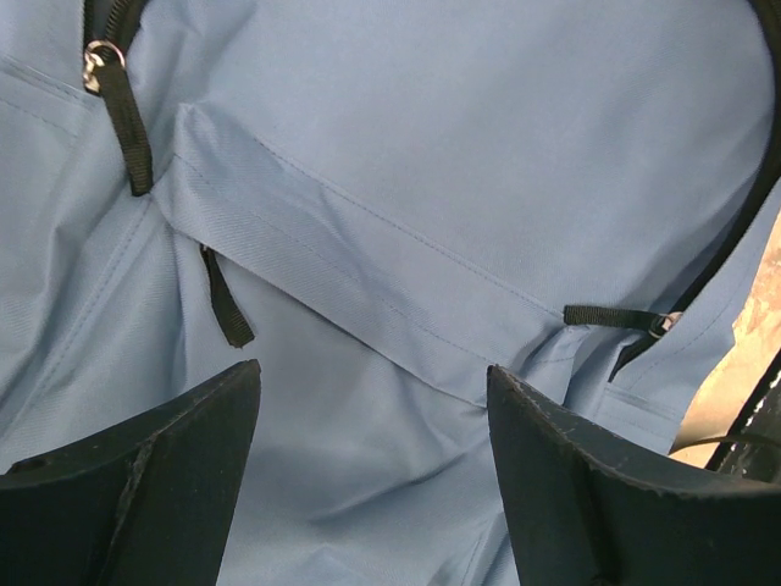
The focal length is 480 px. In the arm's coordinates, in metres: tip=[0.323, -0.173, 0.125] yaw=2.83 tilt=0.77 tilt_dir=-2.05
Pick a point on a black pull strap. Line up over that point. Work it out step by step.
Black pull strap: pixel (232, 320)
Spot straight below the gripper: (354, 338)
Offset right in the picture ≈ -0.052 m
Offset up in the picture ≈ 0.011 m
Picture right, in the arm's axes = (cos(yaw), sin(yaw)) = (cos(2.83), sin(2.83)) = (-0.952, 0.307)
Picture up, in the arm's axes = (-sin(yaw), cos(yaw)) = (-0.307, -0.952)
Move = offset right × picture right + offset up × picture up = -0.052 × (-0.952, 0.307) + 0.011 × (-0.307, -0.952) = (0.046, -0.026) m
Goal = tip + move = (0.323, -0.173) + (0.046, -0.026) = (0.369, -0.199) m
Distance to move = √(0.046² + (-0.026)²) = 0.053 m
Lined up already (within 0.02 m)? 0.053 ≥ 0.02, so no
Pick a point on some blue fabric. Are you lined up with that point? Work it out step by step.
Blue fabric: pixel (413, 177)
Spot straight below the gripper: (354, 338)
Offset right in the picture ≈ 0.030 m
Offset up in the picture ≈ 0.075 m
Picture right, in the arm's axes = (cos(yaw), sin(yaw)) = (cos(2.83), sin(2.83)) = (-0.952, 0.307)
Picture up, in the arm's axes = (-sin(yaw), cos(yaw)) = (-0.307, -0.952)
Move = offset right × picture right + offset up × picture up = 0.030 × (-0.952, 0.307) + 0.075 × (-0.307, -0.952) = (-0.052, -0.062) m
Goal = tip + move = (0.323, -0.173) + (-0.052, -0.062) = (0.271, -0.235) m
Distance to move = √((-0.052)² + (-0.062)²) = 0.081 m
Lined up (within 0.02 m)? 0.081 ≥ 0.02, so no
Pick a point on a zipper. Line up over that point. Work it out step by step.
Zipper: pixel (104, 73)
Spot straight below the gripper: (354, 338)
Offset right in the picture ≈ -0.090 m
Offset up in the picture ≈ 0.101 m
Picture right, in the arm's axes = (cos(yaw), sin(yaw)) = (cos(2.83), sin(2.83)) = (-0.952, 0.307)
Picture up, in the arm's axes = (-sin(yaw), cos(yaw)) = (-0.307, -0.952)
Move = offset right × picture right + offset up × picture up = -0.090 × (-0.952, 0.307) + 0.101 × (-0.307, -0.952) = (0.055, -0.124) m
Goal = tip + move = (0.323, -0.173) + (0.055, -0.124) = (0.378, -0.297) m
Distance to move = √(0.055² + (-0.124)²) = 0.136 m
Lined up already (within 0.02 m)? 0.136 ≥ 0.02, so no
